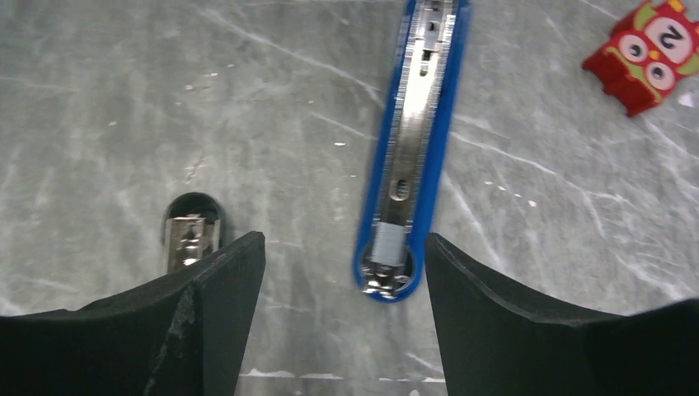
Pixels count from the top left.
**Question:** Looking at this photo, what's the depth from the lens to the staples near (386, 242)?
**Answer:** 17.7 centimeters

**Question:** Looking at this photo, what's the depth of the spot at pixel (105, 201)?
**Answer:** 18.6 centimeters

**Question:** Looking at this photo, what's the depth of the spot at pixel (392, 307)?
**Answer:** 19.4 centimeters

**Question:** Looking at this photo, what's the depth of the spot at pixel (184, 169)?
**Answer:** 19.3 centimeters

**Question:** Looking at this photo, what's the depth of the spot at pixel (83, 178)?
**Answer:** 18.6 centimeters

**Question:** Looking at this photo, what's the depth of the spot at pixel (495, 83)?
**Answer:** 22.2 centimeters

